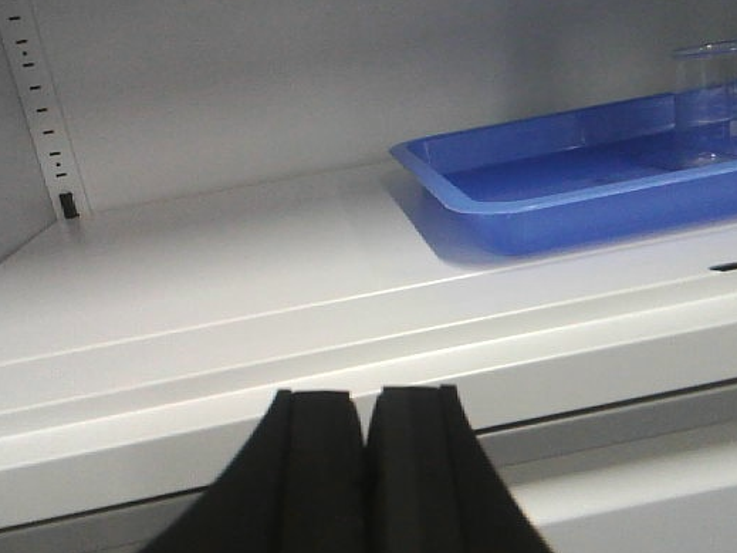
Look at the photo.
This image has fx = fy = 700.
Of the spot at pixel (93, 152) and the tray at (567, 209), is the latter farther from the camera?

Nope

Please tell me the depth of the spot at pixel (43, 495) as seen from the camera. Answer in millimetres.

About 247 millimetres

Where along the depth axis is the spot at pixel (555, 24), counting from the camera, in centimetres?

About 65.1 centimetres

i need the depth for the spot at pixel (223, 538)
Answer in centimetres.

About 7.5 centimetres

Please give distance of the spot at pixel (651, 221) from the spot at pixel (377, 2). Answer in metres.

About 0.382 metres

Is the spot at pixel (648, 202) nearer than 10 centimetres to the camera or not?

Nope

